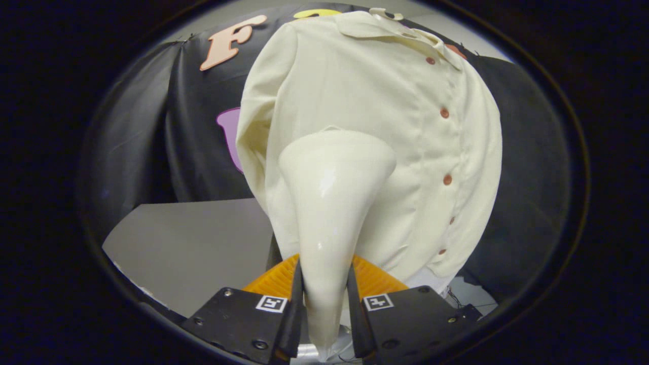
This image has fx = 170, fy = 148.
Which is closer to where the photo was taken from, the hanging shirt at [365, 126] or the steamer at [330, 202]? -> The steamer
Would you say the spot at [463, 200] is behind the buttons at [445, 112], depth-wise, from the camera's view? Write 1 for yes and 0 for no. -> 1
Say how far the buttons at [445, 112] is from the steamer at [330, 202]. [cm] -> 19.0 cm
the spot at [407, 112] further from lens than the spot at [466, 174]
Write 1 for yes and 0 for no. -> 0
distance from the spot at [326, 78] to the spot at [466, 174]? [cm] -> 22.9 cm
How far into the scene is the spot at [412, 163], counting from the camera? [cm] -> 16.8 cm
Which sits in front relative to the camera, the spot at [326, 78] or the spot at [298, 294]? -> The spot at [298, 294]
